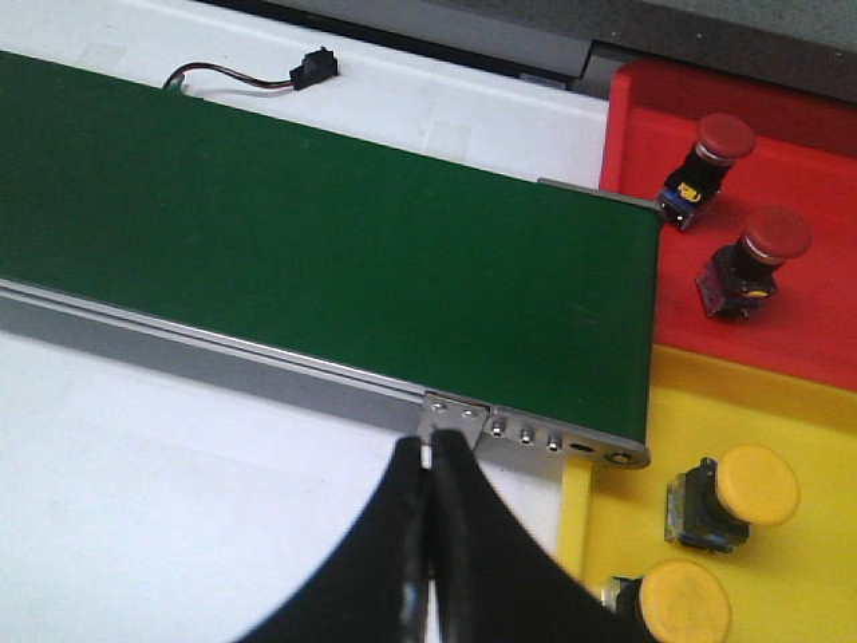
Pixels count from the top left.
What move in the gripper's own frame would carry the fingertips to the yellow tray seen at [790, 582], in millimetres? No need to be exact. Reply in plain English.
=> 193 mm right, 194 mm down and 187 mm forward to get there.
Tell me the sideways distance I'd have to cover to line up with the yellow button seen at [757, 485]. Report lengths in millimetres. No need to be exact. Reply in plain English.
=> My estimate is 148 mm right.
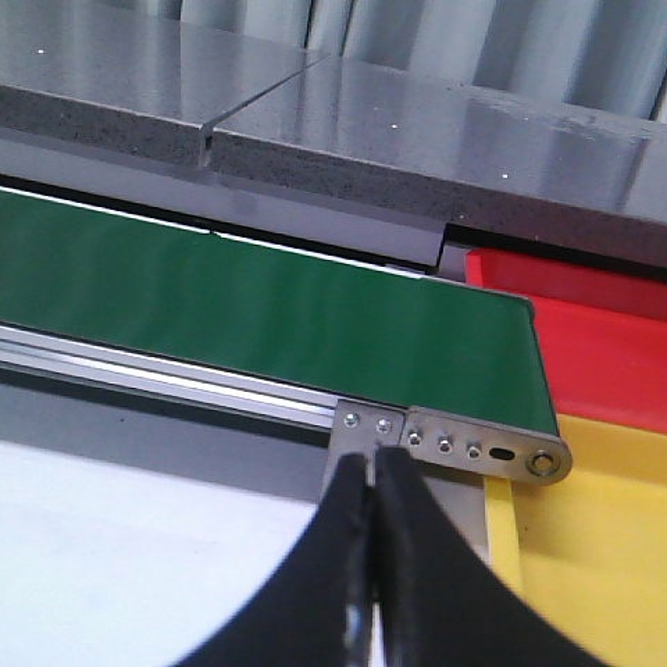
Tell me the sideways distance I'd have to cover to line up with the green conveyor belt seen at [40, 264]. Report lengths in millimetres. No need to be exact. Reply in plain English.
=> My estimate is 187 mm left.
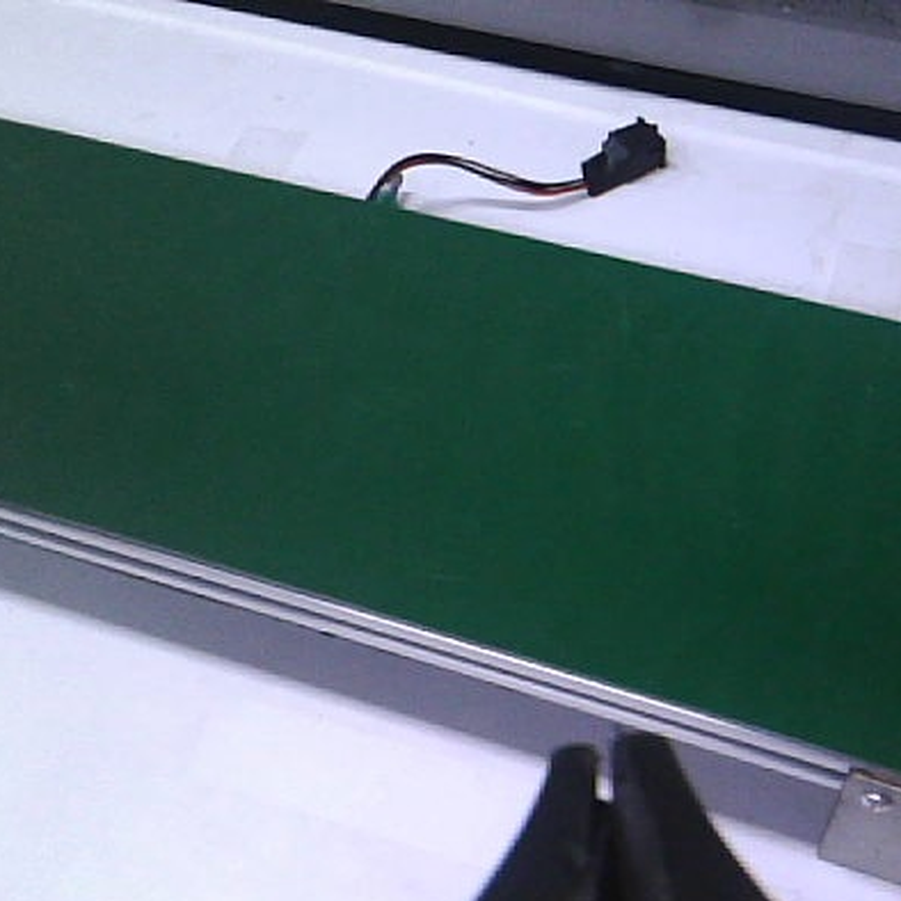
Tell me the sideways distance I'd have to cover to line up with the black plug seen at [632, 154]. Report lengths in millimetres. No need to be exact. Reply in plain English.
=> My estimate is 7 mm right.
